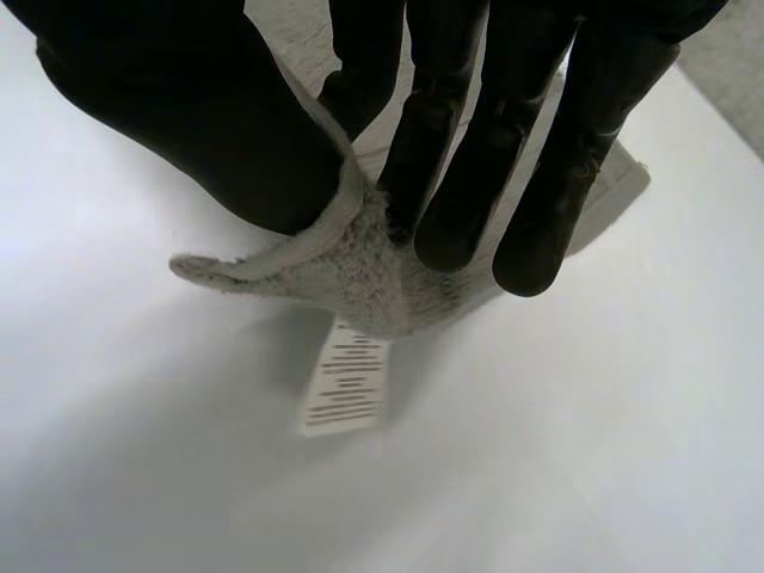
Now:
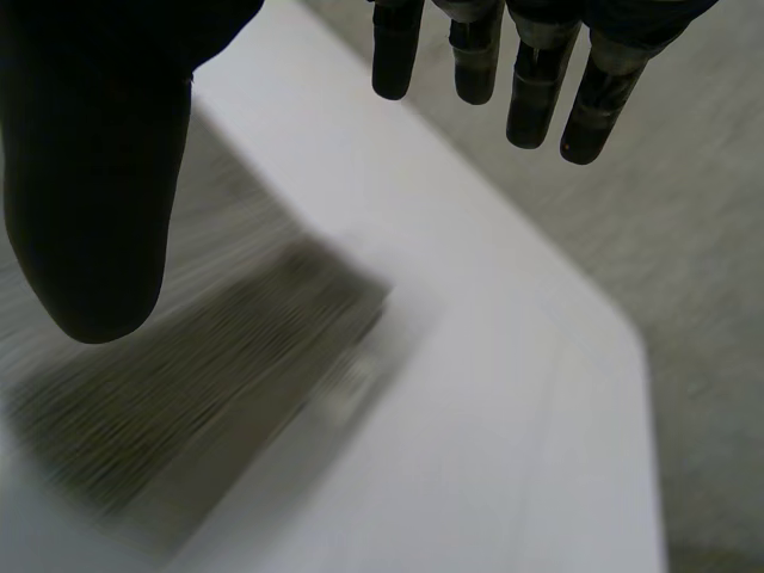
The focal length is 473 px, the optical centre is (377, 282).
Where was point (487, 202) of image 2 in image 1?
[756, 179]
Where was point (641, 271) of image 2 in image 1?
out of view
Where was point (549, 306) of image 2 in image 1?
out of view
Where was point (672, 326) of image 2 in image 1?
out of view
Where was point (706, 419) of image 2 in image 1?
out of view
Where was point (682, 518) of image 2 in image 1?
out of view
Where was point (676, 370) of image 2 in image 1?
out of view
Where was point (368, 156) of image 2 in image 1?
[638, 121]
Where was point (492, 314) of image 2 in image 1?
[748, 295]
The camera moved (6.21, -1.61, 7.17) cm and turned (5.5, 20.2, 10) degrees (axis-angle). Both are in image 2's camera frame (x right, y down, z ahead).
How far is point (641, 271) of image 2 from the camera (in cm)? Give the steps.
Same point in image 1: out of view, so can't triangulate
Depth by eye: about 58.5 cm
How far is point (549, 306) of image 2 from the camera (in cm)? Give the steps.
Same point in image 1: out of view, so can't triangulate
Depth by eye: about 49.8 cm
